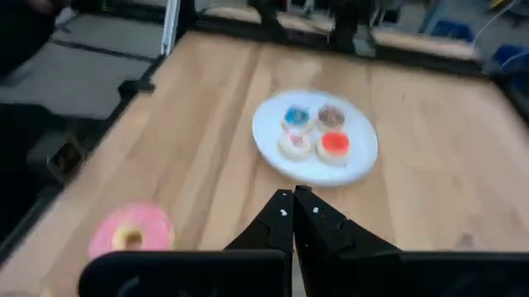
- Scanning sideways across the image, starting from which edge, left or right, would the donut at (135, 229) turn up sooner?
= left
- Which side of the gripper, from the camera's view, would a correct description put the donut on, right or left?
= left
